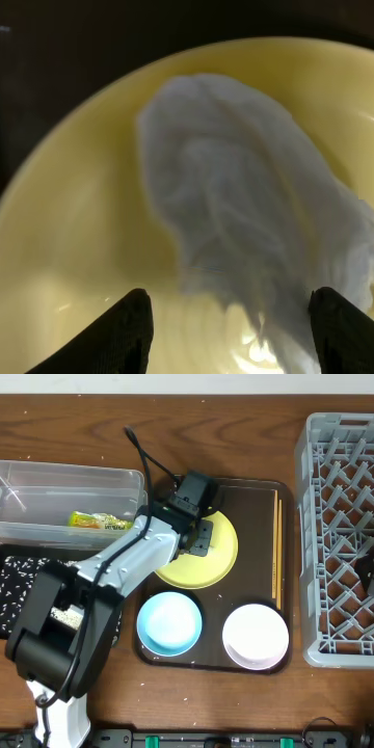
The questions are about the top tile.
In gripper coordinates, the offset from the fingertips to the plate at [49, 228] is 5.4 centimetres left, 1.6 centimetres up and 1.5 centimetres forward.
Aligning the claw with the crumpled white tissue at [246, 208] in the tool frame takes 0.6 centimetres right and 2.3 centimetres up.
